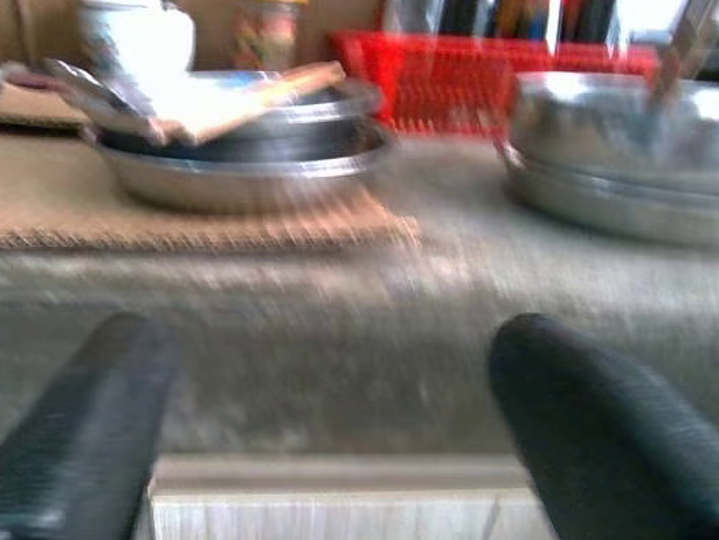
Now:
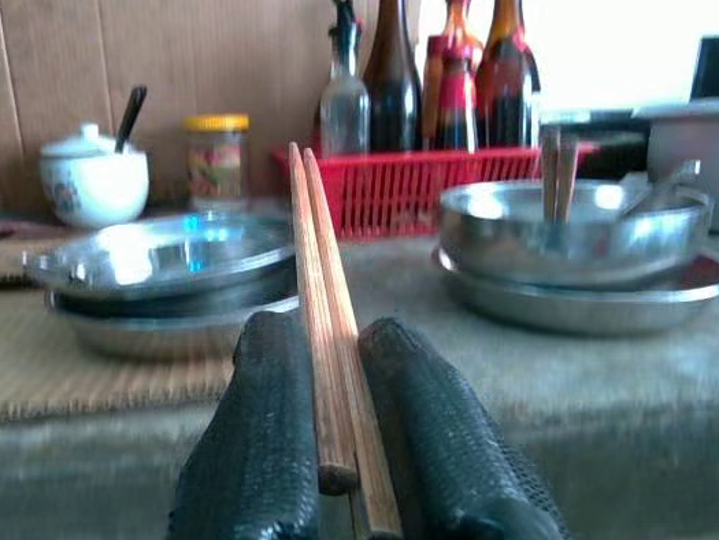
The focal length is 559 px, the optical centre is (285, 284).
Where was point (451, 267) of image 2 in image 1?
[515, 160]
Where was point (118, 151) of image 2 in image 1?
[162, 7]
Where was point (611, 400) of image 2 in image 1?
[678, 302]
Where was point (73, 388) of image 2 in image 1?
[108, 225]
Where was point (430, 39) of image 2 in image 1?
out of view
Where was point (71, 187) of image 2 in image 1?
[110, 41]
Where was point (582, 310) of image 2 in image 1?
[658, 213]
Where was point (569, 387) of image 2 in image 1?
[633, 287]
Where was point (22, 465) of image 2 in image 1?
[54, 290]
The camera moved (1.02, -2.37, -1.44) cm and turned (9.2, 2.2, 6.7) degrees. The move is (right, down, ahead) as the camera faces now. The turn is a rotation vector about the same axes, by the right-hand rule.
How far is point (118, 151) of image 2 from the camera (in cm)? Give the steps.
Match in image 1: (162, 7)
Lens distortion: small
With the camera's turn undone = (162, 7) rotated by (-9.2, -2.2, -6.7) degrees = (123, 125)
Parallax in y = 125 − 151 = -26 px
Pixels from centre = 125 − 284 = -159 px
Depth = (focal length × move down − pixels from centre × move ahead) ÷ parallax = (559 × (-2.37) − (-159) × (-1.44)) ÷ (-26) = (-1324.83 − 228.96) ÷ (-26) = -1553.79 ÷ (-26) = 59.8 cm
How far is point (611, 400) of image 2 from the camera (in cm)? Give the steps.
Match in image 1: (678, 302)
Lens distortion: small
With the camera's turn undone = (678, 302) rotated by (-9.2, -2.2, -6.7) degrees = (656, 347)
Parallax in y = 347 − 400 = -53 px
Pixels from centre = 347 − 284 = 63 px
Depth = (focal length × move down − pixels from centre × move ahead) ÷ parallax = (559 × (-2.37) − 63 × (-1.44)) ÷ (-53) = (-1324.83 − (-90.72)) ÷ (-53) = -1234.11 ÷ (-53) = 23.3 cm
